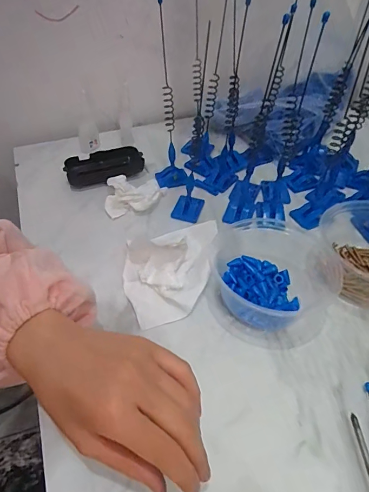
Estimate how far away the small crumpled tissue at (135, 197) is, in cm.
48.6
